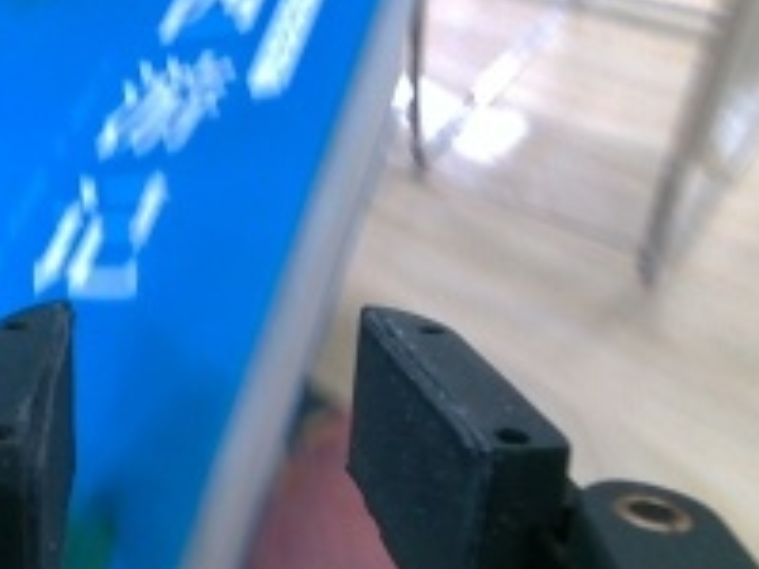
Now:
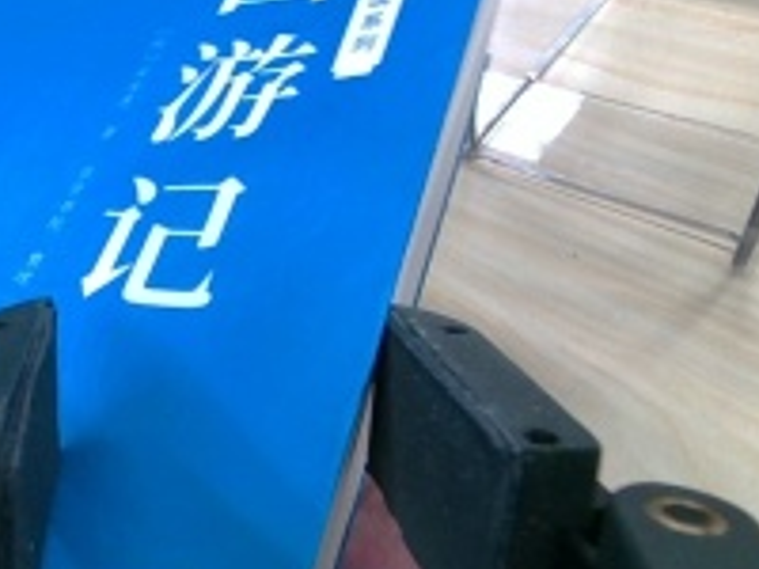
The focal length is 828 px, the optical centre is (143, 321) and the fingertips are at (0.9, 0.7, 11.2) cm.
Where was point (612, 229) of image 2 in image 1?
[536, 242]
